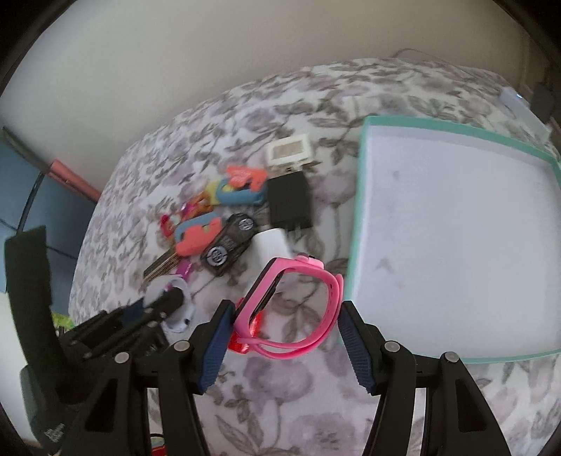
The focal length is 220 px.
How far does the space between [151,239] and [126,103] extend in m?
0.608

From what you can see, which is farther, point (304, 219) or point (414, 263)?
point (304, 219)

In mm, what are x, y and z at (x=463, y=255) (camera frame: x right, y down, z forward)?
(158, 7, 141)

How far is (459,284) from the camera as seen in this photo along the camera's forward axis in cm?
13.6

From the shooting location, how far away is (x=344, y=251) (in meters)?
0.190

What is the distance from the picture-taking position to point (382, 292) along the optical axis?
0.533 ft

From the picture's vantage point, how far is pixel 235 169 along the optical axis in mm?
257

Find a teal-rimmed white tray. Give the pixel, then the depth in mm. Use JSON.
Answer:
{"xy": [354, 246], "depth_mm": 160}

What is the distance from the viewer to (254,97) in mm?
361

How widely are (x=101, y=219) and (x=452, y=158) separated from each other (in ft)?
2.727

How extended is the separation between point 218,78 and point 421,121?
0.508 metres

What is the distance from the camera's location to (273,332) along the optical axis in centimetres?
18.8

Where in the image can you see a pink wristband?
[330,291]

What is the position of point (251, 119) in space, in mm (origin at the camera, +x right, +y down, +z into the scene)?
(-57, -220, 321)

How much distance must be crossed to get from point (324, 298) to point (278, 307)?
4.4 centimetres

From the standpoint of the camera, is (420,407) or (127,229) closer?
(420,407)

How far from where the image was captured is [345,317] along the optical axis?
0.333ft

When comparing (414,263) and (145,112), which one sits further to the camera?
(145,112)

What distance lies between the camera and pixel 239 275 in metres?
0.224
